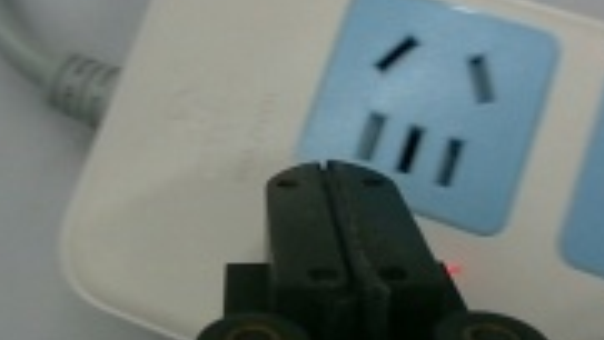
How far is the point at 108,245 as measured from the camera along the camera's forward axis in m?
0.12

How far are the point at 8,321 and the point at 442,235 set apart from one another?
0.305 ft

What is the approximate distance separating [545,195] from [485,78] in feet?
0.07

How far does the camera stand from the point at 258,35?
122 millimetres

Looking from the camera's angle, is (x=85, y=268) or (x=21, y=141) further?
(x=21, y=141)

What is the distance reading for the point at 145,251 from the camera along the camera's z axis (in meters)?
0.12

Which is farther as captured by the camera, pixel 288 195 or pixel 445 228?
pixel 445 228

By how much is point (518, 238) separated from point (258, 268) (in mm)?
44

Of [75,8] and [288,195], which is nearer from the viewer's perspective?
[288,195]

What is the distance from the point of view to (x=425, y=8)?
0.392ft

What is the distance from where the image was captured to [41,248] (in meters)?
0.15

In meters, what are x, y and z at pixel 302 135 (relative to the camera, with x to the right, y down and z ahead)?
(0.000, -0.006, 0.118)

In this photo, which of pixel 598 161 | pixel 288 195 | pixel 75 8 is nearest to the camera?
pixel 288 195

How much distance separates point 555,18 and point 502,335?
63 millimetres

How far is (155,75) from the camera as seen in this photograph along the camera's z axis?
0.404 ft

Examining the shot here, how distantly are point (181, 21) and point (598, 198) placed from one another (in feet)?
0.24

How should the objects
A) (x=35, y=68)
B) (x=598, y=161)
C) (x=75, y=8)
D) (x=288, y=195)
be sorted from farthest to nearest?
(x=75, y=8) → (x=35, y=68) → (x=598, y=161) → (x=288, y=195)

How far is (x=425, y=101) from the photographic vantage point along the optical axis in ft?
0.38

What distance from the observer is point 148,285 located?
0.12 meters

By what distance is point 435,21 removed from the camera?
0.12 m

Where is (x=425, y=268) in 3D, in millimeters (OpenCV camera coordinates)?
(13, 11, 79)

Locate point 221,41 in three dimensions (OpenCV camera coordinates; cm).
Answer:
(-1.4, -2.2, 12.3)
